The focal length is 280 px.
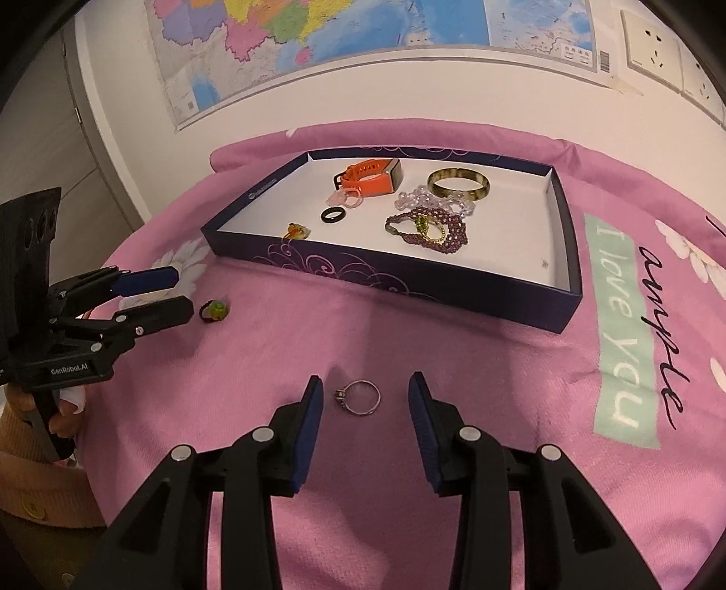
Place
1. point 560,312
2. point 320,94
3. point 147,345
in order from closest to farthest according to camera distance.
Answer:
point 560,312, point 147,345, point 320,94

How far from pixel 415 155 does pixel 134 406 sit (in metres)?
0.349

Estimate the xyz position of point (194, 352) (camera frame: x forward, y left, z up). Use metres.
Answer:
(0.166, 0.118, -0.027)

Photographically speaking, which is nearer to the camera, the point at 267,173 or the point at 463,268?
the point at 463,268

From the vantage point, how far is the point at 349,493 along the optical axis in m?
0.101

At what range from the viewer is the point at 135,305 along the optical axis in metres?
0.216

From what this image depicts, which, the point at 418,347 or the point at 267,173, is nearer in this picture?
the point at 418,347

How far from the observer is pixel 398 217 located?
21.2 cm

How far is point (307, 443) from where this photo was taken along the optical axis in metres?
0.083

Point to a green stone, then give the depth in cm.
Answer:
(214, 311), 17.9 cm

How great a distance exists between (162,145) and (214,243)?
31.99 inches

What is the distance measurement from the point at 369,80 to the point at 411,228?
0.919 feet

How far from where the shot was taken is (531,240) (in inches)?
7.03

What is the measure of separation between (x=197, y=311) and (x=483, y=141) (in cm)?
36.2

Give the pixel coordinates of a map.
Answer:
[363,36]

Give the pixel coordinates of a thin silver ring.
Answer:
(358, 397)

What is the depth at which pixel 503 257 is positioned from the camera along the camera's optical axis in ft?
0.565

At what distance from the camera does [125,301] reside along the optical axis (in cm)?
22.4

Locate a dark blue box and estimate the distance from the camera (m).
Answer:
[389, 285], 0.164 m

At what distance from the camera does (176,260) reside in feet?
0.849

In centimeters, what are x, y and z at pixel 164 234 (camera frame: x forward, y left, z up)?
(32.1, 29.5, 11.7)
